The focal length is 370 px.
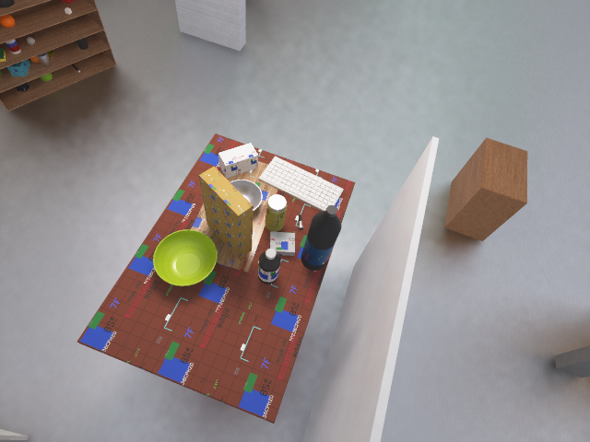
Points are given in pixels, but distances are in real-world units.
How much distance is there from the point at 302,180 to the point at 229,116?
1307 millimetres

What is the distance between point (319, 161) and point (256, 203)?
1.140 metres

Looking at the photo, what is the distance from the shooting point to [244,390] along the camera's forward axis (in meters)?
1.036

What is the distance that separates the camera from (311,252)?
1154 mm

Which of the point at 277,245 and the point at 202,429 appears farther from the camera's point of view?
the point at 202,429

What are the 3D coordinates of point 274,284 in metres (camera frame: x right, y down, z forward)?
(-0.067, 0.205, 1.207)

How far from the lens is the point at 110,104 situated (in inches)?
95.96

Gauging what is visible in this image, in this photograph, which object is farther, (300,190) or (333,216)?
(300,190)

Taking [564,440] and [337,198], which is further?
[564,440]

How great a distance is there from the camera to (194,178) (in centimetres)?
138.5

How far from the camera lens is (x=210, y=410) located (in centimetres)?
160.1

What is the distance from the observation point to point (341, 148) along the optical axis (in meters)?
2.471

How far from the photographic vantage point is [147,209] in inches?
81.44

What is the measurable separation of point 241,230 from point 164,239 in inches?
10.92

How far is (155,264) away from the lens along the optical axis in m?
1.135

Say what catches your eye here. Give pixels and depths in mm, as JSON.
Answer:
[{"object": "box", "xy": [238, 160], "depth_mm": 1354}, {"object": "keyboard", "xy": [300, 184], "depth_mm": 1405}, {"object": "bowl", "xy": [184, 258], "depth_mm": 1212}, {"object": "bottle", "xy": [321, 238], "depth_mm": 1062}]

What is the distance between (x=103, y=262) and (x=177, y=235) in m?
0.913

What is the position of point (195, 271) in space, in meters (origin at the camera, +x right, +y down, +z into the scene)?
(-0.318, 0.161, 1.194)
